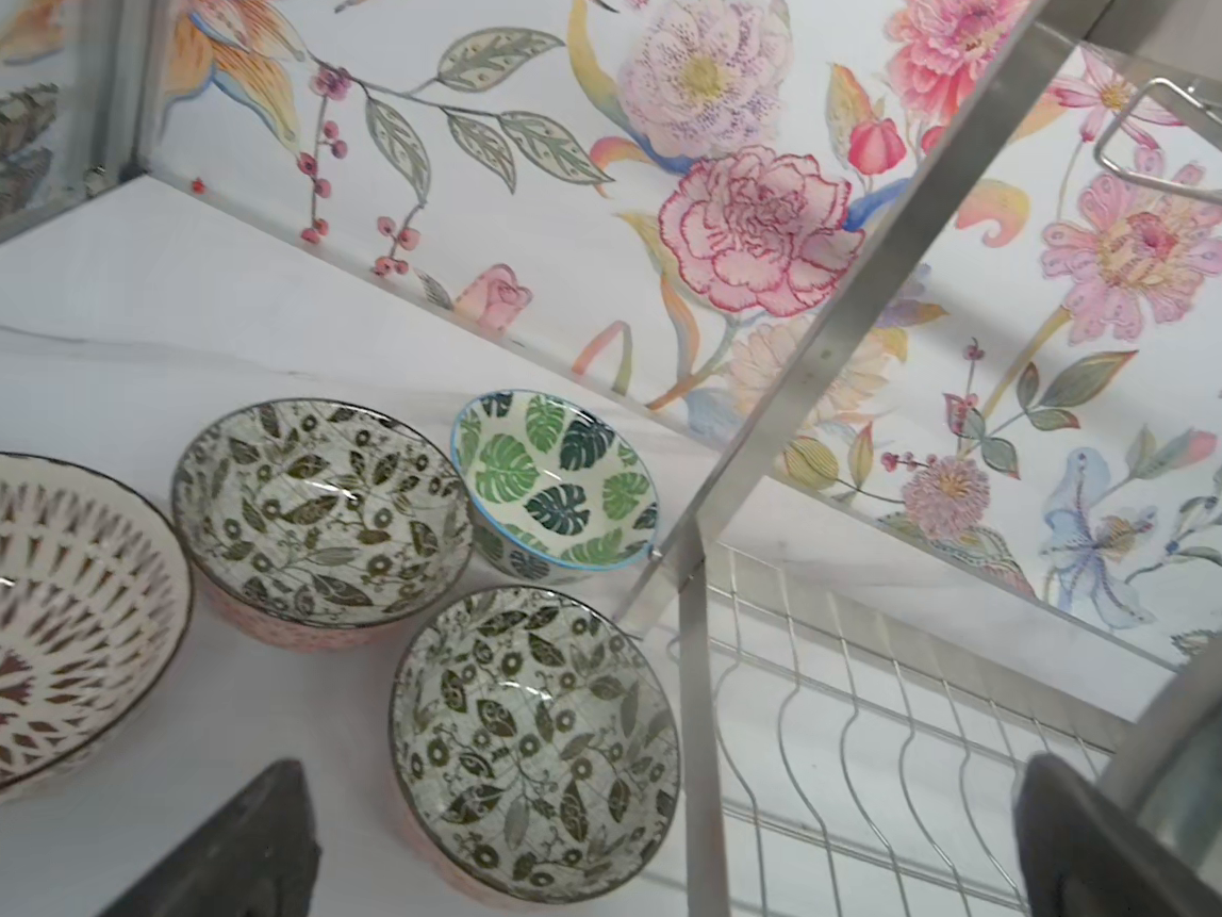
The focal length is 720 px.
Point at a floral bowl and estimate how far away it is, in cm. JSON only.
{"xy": [319, 501], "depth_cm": 34.3}
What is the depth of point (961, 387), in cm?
63.5
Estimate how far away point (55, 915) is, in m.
0.21
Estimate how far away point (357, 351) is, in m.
0.46
